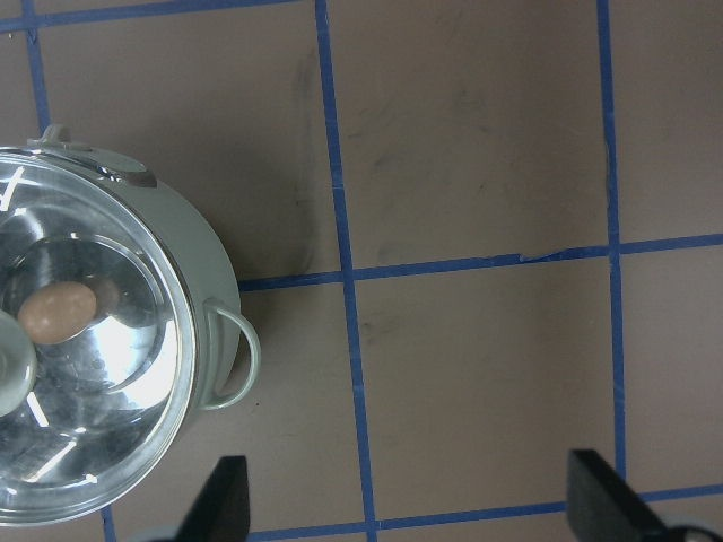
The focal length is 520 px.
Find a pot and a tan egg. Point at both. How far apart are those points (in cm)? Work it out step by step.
Pot: pixel (124, 324), depth ~ 40.0 cm
Tan egg: pixel (59, 311), depth ~ 37.0 cm
Gap across the image ~ 3.5 cm
Depth gap = 40.0 - 37.0 = 3.0 cm
Total distance = sqrt(gap across the image**2 + depth gap**2) = sqrt(3.5**2 + 3.0**2) = 4.6 cm
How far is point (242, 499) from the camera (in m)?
0.138
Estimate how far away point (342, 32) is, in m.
0.432
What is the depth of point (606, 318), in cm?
46.4
